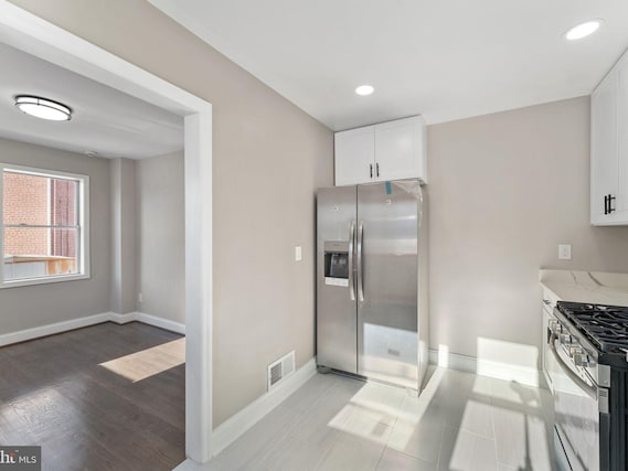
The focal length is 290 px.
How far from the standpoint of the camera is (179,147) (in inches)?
157

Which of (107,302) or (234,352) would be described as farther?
(107,302)

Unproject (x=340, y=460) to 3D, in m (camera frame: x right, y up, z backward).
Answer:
(0.16, -1.36, -1.75)

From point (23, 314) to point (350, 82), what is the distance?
483cm

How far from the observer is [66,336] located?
392cm

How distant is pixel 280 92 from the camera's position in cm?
243

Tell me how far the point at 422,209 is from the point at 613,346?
178 centimetres

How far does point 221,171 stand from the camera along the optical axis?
1.90 m

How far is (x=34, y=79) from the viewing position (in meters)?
2.18

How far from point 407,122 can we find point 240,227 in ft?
6.35

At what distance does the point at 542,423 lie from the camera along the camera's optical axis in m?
2.05

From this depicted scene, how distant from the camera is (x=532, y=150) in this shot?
2.61 metres

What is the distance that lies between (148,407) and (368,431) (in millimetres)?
1737

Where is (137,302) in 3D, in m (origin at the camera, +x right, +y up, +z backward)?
(-2.79, -1.06, -4.64)

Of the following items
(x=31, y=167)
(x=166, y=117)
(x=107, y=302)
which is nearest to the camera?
(x=166, y=117)

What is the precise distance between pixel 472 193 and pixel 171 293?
4.07 m

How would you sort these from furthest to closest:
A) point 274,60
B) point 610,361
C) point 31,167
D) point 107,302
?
point 107,302
point 31,167
point 274,60
point 610,361

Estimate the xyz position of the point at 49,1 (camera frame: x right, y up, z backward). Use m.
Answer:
(-1.03, 0.91, -1.14)

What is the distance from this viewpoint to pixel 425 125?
9.74 feet

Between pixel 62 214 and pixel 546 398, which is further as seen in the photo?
pixel 62 214

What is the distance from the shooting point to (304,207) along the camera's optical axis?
110 inches

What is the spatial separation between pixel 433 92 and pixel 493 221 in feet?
4.40

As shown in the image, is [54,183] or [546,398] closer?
[546,398]
